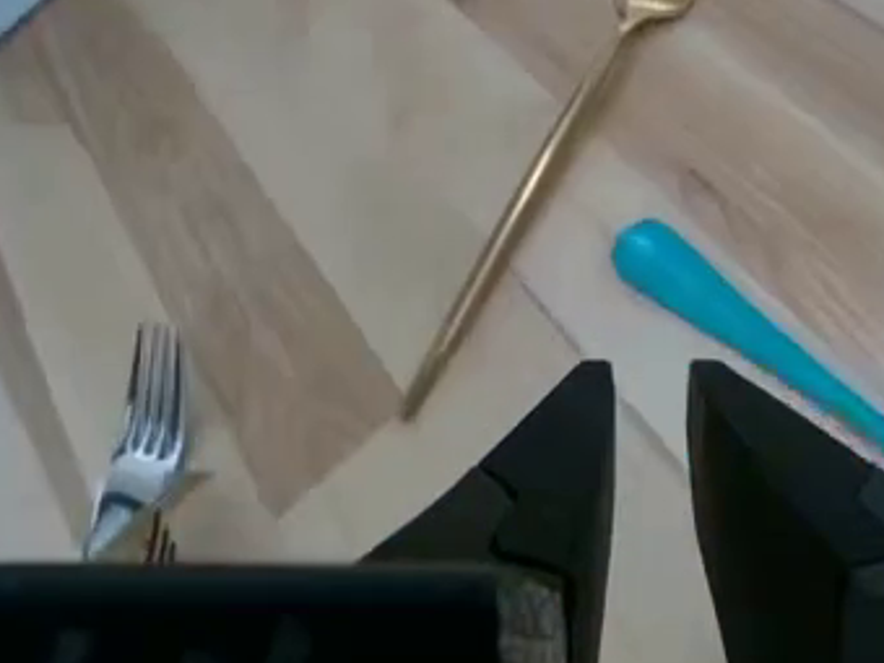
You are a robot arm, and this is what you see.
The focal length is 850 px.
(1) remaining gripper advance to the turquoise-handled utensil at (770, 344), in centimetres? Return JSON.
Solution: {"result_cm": 8.3}
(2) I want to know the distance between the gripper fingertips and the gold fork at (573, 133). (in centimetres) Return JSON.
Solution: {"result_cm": 14.8}
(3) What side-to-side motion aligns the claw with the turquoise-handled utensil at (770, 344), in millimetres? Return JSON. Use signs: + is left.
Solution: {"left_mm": -36}
